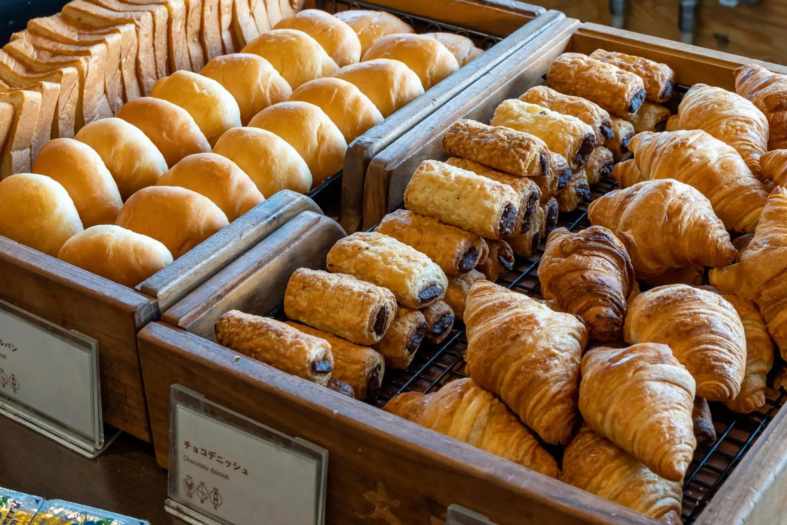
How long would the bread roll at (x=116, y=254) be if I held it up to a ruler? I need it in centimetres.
8.9 cm
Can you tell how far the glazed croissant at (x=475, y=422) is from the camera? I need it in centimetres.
90.6 cm
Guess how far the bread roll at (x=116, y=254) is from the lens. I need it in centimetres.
101.8 cm
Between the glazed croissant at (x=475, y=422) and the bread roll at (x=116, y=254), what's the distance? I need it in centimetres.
32.4 cm
